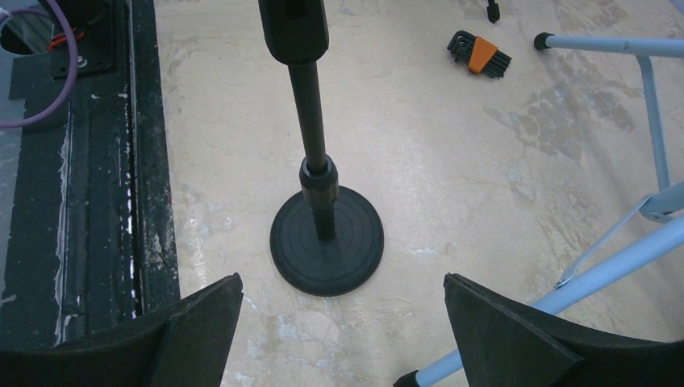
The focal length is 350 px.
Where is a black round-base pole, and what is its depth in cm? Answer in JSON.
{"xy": [326, 268], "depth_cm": 32.1}
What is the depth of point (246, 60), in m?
0.437
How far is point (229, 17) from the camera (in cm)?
46.7
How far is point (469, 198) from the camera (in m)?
0.364
